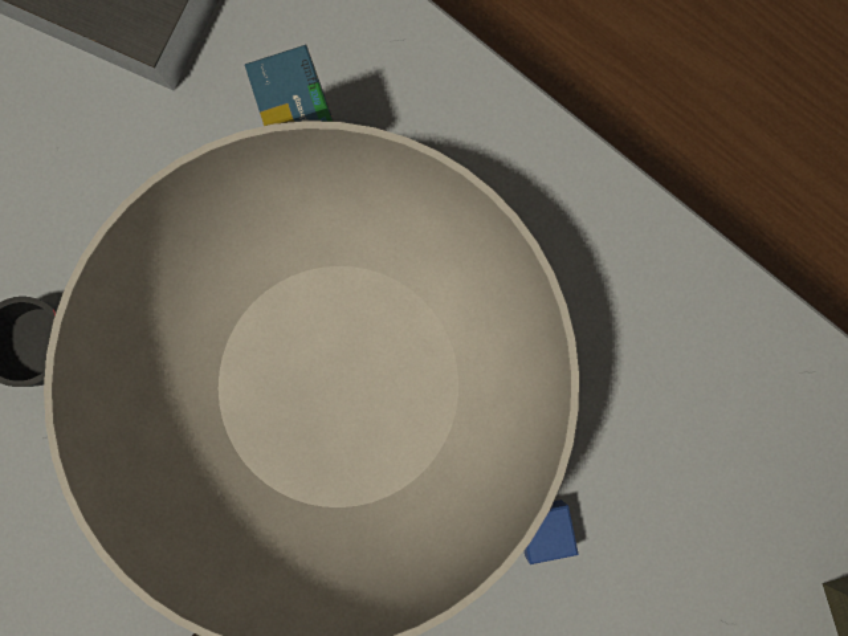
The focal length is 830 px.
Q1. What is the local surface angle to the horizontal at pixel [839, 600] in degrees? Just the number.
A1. 90

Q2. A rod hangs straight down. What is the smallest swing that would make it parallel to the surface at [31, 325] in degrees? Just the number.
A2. 90

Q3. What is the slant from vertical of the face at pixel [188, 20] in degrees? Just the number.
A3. 0

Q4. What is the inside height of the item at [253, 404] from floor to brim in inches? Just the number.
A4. 3.4

